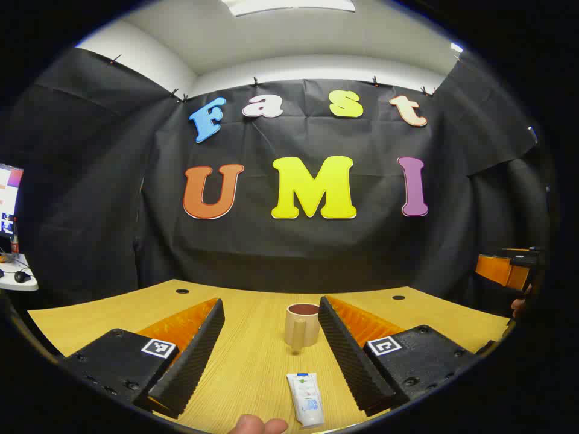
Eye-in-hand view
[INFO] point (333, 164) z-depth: 78 centimetres
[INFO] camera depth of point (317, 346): 30 centimetres
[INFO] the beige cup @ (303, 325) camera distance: 28 centimetres
